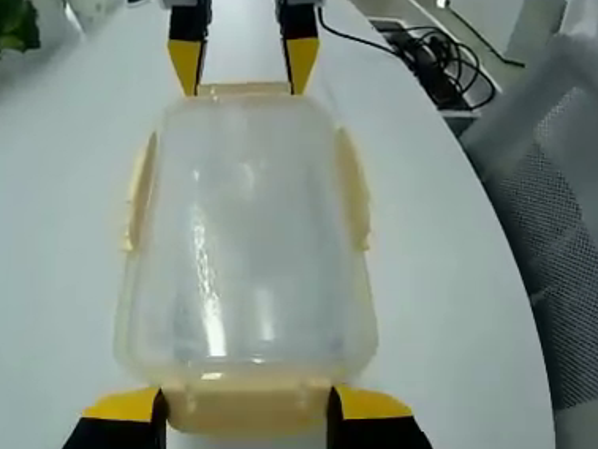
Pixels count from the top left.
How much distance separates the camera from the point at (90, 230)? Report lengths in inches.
10.0
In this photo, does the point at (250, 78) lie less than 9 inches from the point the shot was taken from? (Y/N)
N.
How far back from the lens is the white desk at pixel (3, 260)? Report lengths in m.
0.235
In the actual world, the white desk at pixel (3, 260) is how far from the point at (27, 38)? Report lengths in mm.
388
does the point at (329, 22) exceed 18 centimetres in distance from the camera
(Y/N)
Y.
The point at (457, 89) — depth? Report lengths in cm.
51.8
